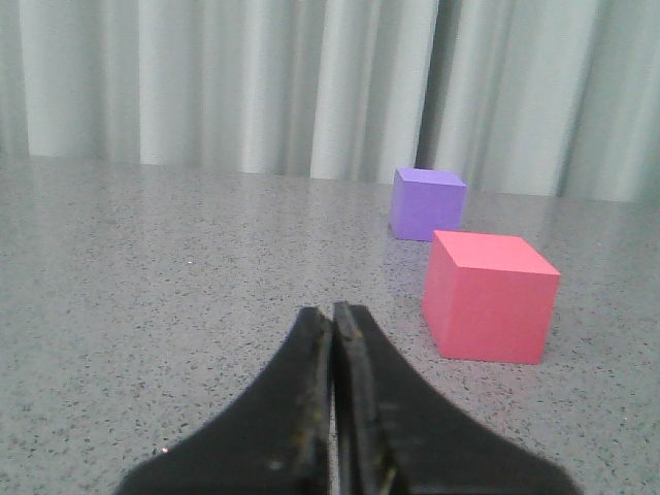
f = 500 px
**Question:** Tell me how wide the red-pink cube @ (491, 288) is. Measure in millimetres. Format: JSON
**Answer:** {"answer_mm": 83}

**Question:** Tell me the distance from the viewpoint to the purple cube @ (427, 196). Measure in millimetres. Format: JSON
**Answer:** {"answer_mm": 483}

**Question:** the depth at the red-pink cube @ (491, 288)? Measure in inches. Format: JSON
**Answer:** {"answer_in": 11.4}

